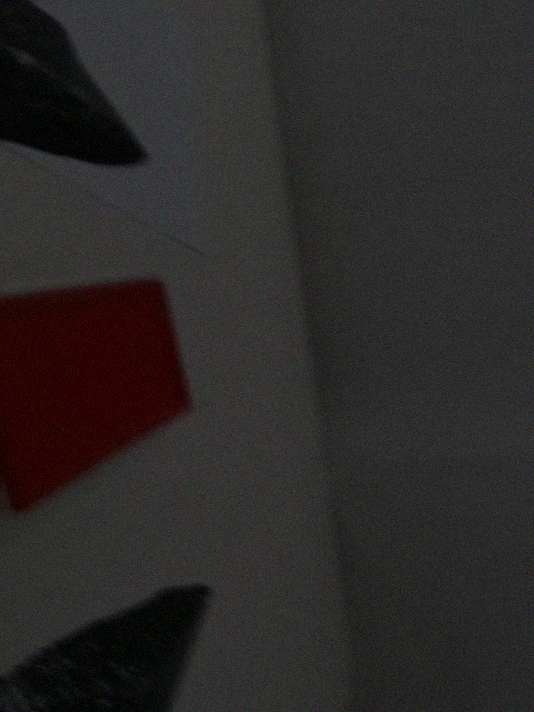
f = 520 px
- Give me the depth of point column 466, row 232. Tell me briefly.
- I'd say 21.5 inches.
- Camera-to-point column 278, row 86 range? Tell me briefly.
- Approximately 23.3 inches.
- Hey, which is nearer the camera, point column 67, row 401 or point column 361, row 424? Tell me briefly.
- Should be point column 67, row 401.
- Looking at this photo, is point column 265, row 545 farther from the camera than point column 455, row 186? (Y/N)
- N
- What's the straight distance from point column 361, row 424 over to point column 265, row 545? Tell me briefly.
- About 7.5 inches, straight-line.
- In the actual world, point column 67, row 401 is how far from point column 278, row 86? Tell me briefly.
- Approximately 19.7 inches.
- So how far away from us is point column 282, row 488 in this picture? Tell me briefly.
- About 18.2 inches from the camera.
